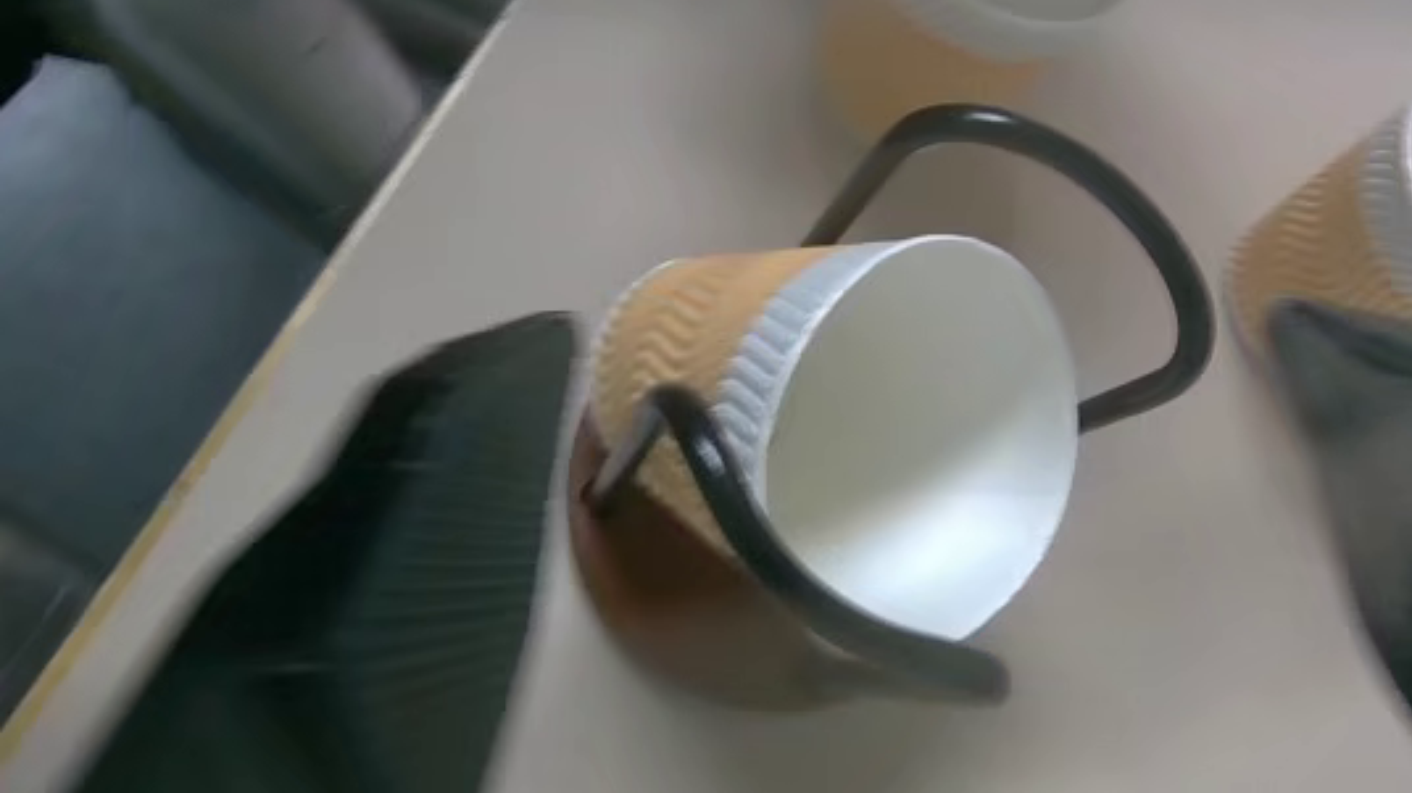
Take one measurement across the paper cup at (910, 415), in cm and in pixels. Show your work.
Real size: about 8.8 cm
Opposite edges: (674, 263), (1061, 513)
Size in the image = sqrt((1061 - 674)^2 + (513 - 263)^2) = 461 px
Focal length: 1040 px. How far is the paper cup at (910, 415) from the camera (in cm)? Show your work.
Depth = focal length * real size / size in the image = 1040 * 8.8 / 461 = 19.9 cm
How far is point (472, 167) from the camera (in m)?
0.265
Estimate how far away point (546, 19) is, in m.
0.286
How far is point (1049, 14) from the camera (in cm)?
24.8
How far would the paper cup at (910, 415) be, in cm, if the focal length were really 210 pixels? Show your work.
Depth = focal length * real size / size in the image = 210 * 8.8 / 461 = 4.0 cm
